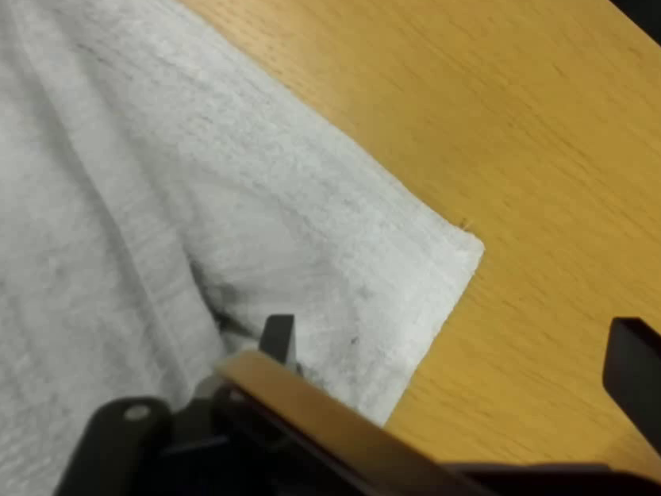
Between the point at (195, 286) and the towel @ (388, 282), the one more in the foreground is the point at (195, 286).
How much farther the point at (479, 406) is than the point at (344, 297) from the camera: 0.035 m.
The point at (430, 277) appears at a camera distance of 0.243 m.
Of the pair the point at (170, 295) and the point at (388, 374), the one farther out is the point at (388, 374).
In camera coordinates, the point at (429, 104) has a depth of 0.242 m.
